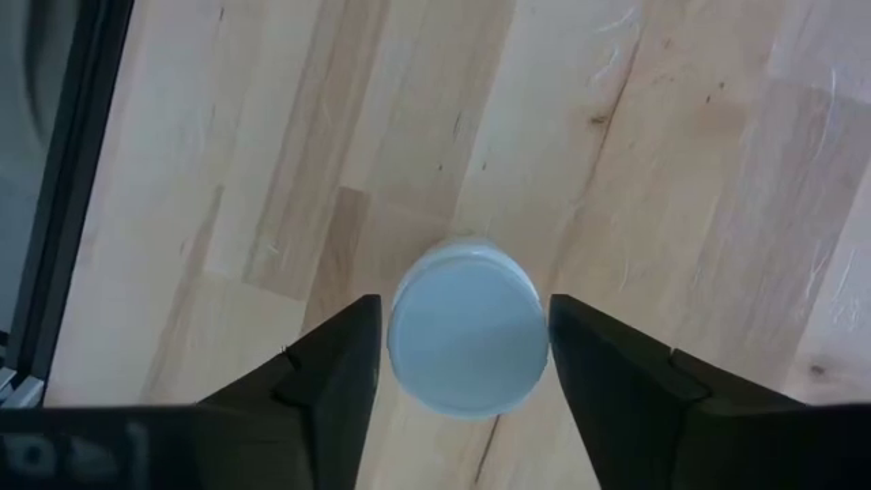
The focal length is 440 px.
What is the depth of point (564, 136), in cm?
16.0
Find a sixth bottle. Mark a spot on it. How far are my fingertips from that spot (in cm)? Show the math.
Where the fingertips would meet: pixel (476, 317), depth ≈ 10.9 cm
Sixth bottle: pixel (467, 345), depth ≈ 9.6 cm
Forward = object depth − fingertip depth = 9.6 − 10.9 = -1.3 cm
Right of the fingertips ≈ -0.3 cm
Down from the fingertips ≈ 0.4 cm
Distance = √(forward² + right² + down²) = √((-1.3)² + (-0.3)² + 0.4²) = 1.4 cm
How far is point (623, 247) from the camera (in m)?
0.16
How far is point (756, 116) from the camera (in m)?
0.15
